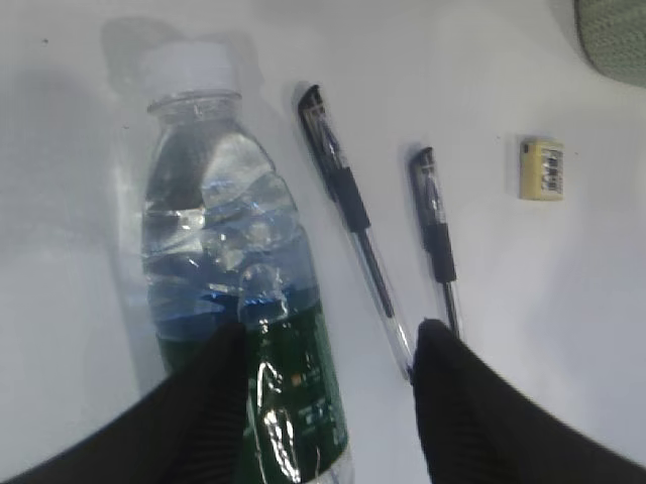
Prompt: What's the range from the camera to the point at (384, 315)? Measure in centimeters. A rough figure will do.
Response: 24 centimetres

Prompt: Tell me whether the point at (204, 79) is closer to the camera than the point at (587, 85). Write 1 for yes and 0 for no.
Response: 1

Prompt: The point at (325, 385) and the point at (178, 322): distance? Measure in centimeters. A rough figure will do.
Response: 5 centimetres

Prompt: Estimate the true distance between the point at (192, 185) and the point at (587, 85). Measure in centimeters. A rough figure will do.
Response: 26 centimetres

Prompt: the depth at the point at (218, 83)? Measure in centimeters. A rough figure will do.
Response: 16 centimetres

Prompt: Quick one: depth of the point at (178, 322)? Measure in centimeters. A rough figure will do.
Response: 16 centimetres

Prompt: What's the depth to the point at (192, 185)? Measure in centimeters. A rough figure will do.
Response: 16 centimetres

